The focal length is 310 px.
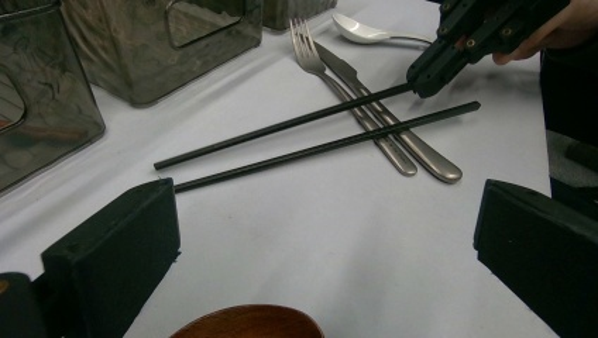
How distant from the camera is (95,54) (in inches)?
7.72

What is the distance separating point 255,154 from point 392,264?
0.103 metres

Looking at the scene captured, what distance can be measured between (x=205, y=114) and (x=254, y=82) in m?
0.057

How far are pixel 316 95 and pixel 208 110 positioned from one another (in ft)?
0.290

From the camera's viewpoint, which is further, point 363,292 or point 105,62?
point 105,62

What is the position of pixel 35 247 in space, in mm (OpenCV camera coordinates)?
(-119, 36, 138)

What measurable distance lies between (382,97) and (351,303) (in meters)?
0.155

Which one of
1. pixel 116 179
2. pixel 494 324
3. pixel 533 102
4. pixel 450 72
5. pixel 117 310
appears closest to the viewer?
pixel 117 310

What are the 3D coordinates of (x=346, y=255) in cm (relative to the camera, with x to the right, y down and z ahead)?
(2.5, 4.4, 15.4)

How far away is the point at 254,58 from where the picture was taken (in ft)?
0.919

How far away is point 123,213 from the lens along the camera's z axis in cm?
6.8

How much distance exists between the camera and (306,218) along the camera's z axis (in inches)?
6.54

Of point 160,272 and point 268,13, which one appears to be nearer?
point 160,272

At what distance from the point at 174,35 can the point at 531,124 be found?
296 millimetres

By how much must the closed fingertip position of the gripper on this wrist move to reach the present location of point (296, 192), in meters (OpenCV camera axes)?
(-0.011, 0.007, 0.066)

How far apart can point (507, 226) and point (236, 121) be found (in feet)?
0.588

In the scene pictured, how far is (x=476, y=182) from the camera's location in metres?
0.203

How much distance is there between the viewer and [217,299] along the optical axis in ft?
0.432

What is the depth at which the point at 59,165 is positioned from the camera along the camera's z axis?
0.170m

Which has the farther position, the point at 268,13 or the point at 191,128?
the point at 268,13

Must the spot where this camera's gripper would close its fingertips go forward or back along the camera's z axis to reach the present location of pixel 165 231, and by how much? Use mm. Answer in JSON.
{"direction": "back", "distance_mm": 32}

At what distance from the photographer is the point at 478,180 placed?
0.672 ft

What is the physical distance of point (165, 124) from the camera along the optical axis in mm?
204

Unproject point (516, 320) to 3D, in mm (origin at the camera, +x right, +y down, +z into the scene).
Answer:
(103, 71, 141)

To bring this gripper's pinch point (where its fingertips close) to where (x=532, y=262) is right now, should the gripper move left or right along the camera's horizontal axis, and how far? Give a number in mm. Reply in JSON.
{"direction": "right", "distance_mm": 38}

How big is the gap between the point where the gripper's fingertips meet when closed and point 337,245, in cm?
5.7

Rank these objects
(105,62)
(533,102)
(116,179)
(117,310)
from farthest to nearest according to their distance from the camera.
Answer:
(533,102), (105,62), (116,179), (117,310)
